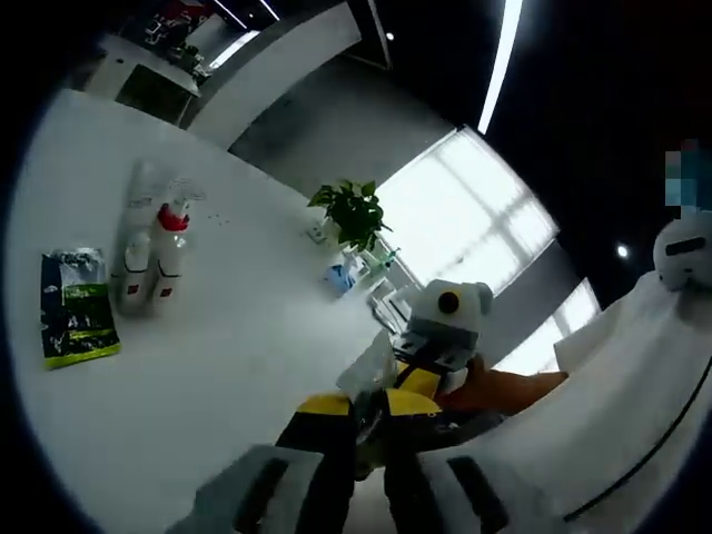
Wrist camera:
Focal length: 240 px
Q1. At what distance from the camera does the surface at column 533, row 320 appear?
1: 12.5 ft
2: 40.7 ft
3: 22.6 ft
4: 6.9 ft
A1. 4

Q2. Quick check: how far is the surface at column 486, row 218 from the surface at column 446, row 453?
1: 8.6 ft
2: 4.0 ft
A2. 1

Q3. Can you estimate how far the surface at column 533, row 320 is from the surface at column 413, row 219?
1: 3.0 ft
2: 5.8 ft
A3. 2

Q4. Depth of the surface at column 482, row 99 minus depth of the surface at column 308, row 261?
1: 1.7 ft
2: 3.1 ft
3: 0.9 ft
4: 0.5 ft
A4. 2

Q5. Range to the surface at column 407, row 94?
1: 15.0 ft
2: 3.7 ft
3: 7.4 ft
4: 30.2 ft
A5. 3

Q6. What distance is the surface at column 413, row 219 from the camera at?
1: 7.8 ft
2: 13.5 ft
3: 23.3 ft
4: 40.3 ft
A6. 1

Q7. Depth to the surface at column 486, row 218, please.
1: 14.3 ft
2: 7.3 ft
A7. 2

